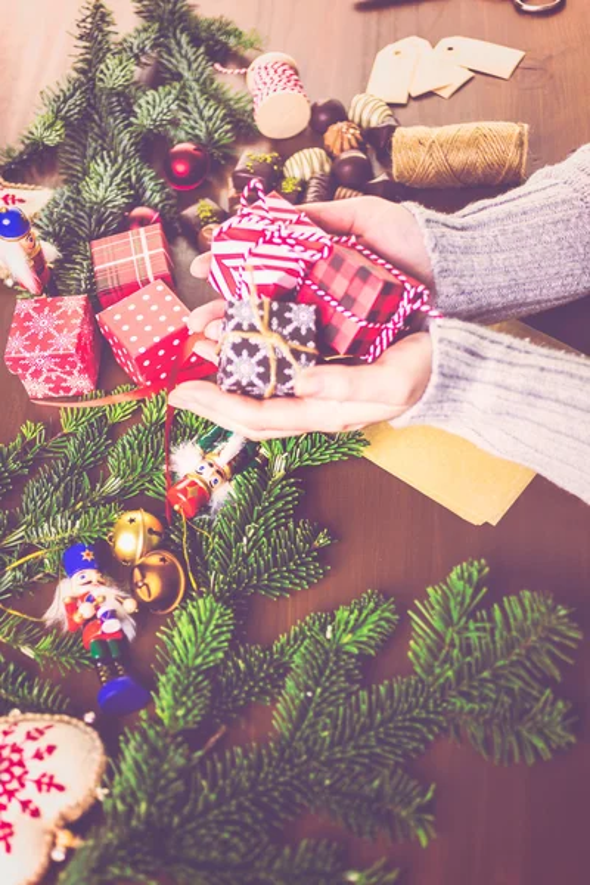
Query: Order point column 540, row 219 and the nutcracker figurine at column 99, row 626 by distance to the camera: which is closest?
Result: nutcracker figurine at column 99, row 626
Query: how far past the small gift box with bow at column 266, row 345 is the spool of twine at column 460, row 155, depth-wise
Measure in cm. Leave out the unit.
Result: 18.3
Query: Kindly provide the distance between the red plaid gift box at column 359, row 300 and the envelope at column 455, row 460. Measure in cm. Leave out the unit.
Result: 15.5
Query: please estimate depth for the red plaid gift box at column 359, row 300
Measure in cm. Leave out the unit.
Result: 64.7
